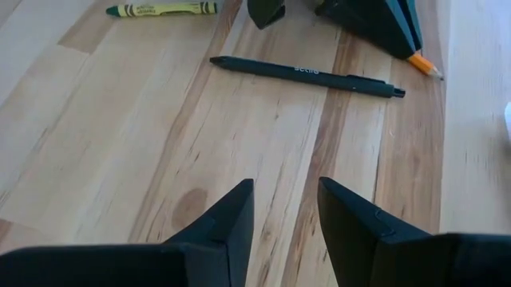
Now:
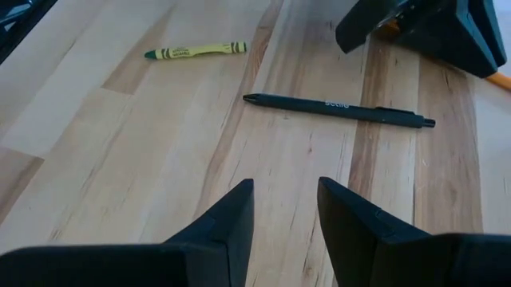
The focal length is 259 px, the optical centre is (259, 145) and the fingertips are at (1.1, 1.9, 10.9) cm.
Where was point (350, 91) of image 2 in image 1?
[322, 58]
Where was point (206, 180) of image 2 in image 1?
[167, 143]
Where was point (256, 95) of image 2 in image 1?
[223, 57]
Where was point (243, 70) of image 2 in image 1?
[212, 32]
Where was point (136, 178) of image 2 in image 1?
[93, 139]
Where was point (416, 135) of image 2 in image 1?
[385, 105]
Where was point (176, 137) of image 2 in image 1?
[137, 99]
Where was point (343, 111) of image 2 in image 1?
[314, 77]
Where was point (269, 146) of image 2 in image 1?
[235, 110]
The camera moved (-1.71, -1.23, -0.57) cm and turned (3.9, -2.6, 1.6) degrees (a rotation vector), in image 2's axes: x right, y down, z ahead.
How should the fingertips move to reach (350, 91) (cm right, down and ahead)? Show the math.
In image 1: (322, 58)
Lens distortion: small
Corrected for the turn = (322, 58) rotated by (-3.9, 2.6, -1.6) degrees = (331, 74)
Parallax in x = 331 - 350 = -19 px
Pixels from centre = 331 - 259 = 72 px
Depth = (focal length * move right - pixels from centre * move ahead) / parallax = (259 * (-1.71) - 72 * (-0.57)) / (-19) = (-442.89 - (-41.04)) / (-19) = -401.85 / (-19) = 21.2 cm
Right of the camera = (x - centre x) * depth / focal length = (350 - 259) * 21.2 / 259 = 7.4 cm
Down from the camera = (y - centre y) * depth / focal length = (91 - 145) * 21.2 / 259 = -4.4 cm
From the fingertips = (right, down, depth) - fingertips = (7.4, -4.4, 21.2) - (1.1, 1.9, 10.9) = (6.3, -6.3, 10.3) cm
Between the fingers? no
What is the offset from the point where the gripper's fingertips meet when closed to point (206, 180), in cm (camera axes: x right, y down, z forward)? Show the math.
In image 1: (167, 143)
Lens distortion: small
Corrected for the turn = (167, 143) rotated by (-3.9, 2.6, -1.6) degrees = (180, 163)
Parallax in x = 180 - 206 = -26 px
Pixels from centre = 180 - 259 = -79 px
Depth = (focal length * move right - pixels from centre * move ahead) / parallax = (259 * (-1.71) - (-79) * (-0.57)) / (-26) = (-442.89 - 45.03) / (-26) = -487.92 / (-26) = 18.8 cm
Right of the camera = (x - centre x) * depth / focal length = (206 - 259) * 18.8 / 259 = -3.8 cm
Down from the camera = (y - centre y) * depth / focal length = (180 - 145) * 18.8 / 259 = 2.5 cm
From the fingertips = (right, down, depth) - fingertips = (-3.8, 2.5, 18.8) - (1.1, 1.9, 10.9) = (-4.9, 0.6, 7.9) cm
Between the fingers? no
